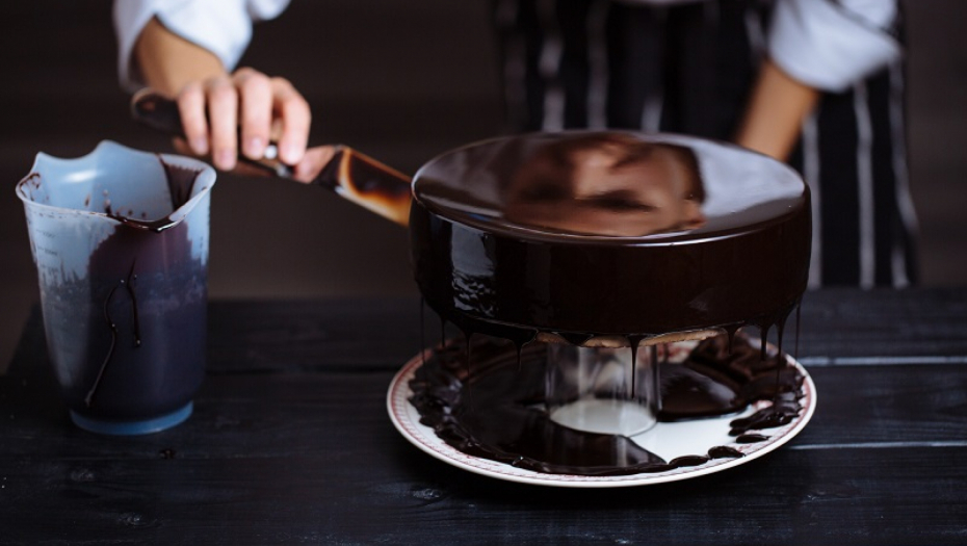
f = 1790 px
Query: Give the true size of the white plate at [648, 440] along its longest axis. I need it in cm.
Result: It comes to about 22.0 centimetres.
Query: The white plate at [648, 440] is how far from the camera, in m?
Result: Approximately 1.031 metres.
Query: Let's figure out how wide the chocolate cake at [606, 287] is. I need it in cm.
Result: roughly 21.0 centimetres
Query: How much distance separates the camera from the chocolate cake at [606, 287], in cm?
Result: 94.5 centimetres, roughly.
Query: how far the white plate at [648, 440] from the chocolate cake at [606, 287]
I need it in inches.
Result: That's roughly 5.0 inches.
